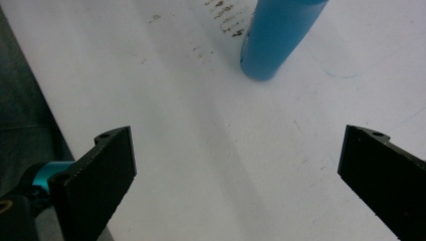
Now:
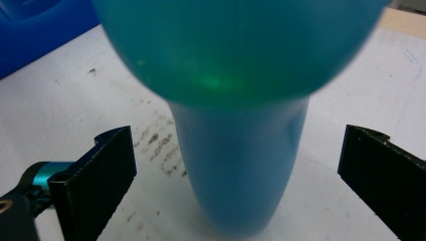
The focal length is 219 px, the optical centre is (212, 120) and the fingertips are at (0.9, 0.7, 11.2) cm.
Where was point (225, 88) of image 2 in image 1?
out of view
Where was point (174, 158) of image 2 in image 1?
[230, 22]
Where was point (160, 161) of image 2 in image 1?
[220, 21]
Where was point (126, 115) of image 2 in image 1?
out of view
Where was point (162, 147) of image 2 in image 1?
[224, 12]
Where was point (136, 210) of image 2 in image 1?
[200, 45]
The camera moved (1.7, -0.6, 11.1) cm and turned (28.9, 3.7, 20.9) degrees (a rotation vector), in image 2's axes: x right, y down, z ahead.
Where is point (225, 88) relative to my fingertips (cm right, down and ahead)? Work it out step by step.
Same point in image 1: out of view, so can't triangulate
Depth: about 13.8 cm
Right of the camera = (x - centre x) * depth / focal length = (225 - 212) * 13.8 / 219 = 0.8 cm
Down from the camera = (y - centre y) * depth / focal length = (88 - 120) * 13.8 / 219 = -2.0 cm
From the fingertips = (right, down, depth) - fingertips = (0.8, -2.0, 13.8) - (0.9, 0.7, 11.2) = (-0.1, -2.7, 2.6) cm
Would the fingertips close on that exact spot? no
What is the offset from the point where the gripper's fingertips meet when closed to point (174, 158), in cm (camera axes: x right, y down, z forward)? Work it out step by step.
Same point in image 1: (230, 22)
Lens distortion: small
Without the rotation = (230, 22) rotated by (-28.9, -3.7, -20.9) degrees = (201, 139)
Shift in x = 201 - 174 = 27 px
Pixels from centre = 201 - 212 = -11 px
Depth = (focal length * move right - pixels from centre * move ahead) / shift = (219 * 1.7 - (-11) * 11.1) / 27 = (372.3 - (-122.1)) / 27 = 494.4 / 27 = 18.3 cm
Right of the camera = (x - centre x) * depth / focal length = (174 - 212) * 18.3 / 219 = -3.2 cm
Down from the camera = (y - centre y) * depth / focal length = (158 - 120) * 18.3 / 219 = 3.2 cm
From the fingertips = (right, down, depth) - fingertips = (-3.2, 3.2, 18.3) - (0.9, 0.7, 11.2) = (-4.1, 2.5, 7.1) cm
Would the fingertips close on that exact spot? no
